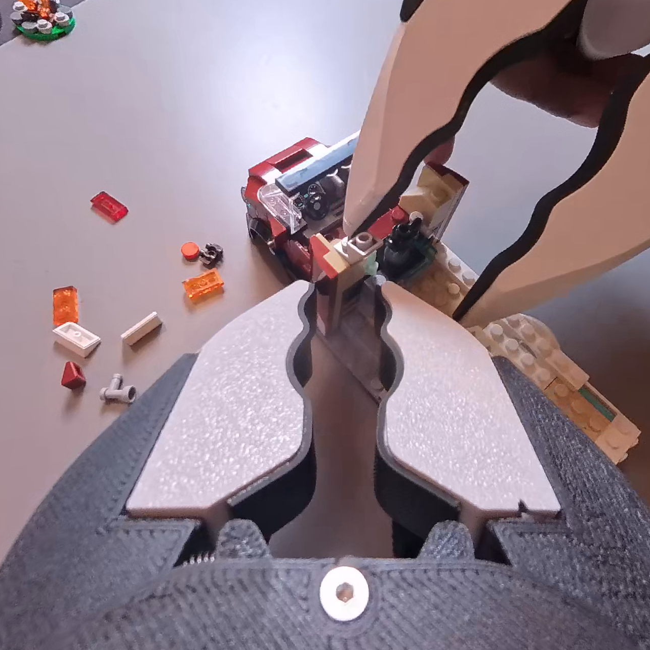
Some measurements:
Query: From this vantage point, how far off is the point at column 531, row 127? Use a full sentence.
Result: The camera sees the point at column 531, row 127 at a depth of 23.8 centimeters.
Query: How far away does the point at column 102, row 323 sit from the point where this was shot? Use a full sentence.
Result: The point at column 102, row 323 has a depth from the camera of 17.9 centimeters.
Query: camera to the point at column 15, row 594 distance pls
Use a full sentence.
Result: Seen from the camera, the point at column 15, row 594 lies at a depth of 5.6 centimeters.
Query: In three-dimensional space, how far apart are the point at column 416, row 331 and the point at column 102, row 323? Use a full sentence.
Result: The point at column 102, row 323 lies at a distance from the point at column 416, row 331 of about 14.0 centimeters.
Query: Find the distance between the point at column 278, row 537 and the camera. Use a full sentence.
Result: Seen from the camera, the point at column 278, row 537 lies at a depth of 14.9 centimeters.
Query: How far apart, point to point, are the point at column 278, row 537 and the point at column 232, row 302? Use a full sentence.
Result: The 3D distance between the point at column 278, row 537 and the point at column 232, row 302 comes to 9.7 centimeters.
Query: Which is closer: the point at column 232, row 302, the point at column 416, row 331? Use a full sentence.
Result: Depth-wise, of the point at column 232, row 302 and the point at column 416, row 331, the nearer is the point at column 416, row 331.
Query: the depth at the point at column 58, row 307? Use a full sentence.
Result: The distance from the camera to the point at column 58, row 307 is 17.8 centimeters.
